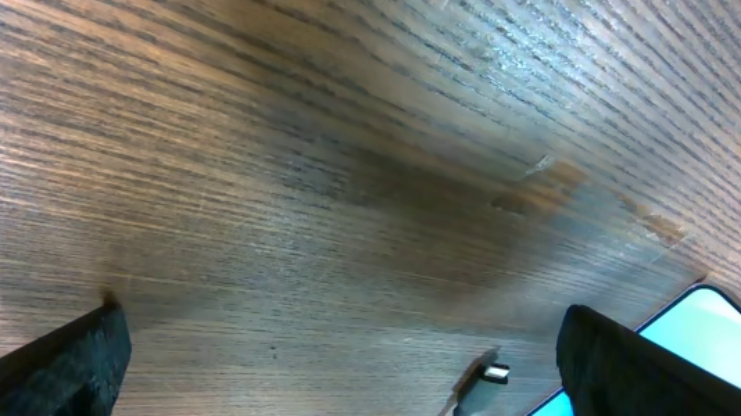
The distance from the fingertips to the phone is 16.5 cm.
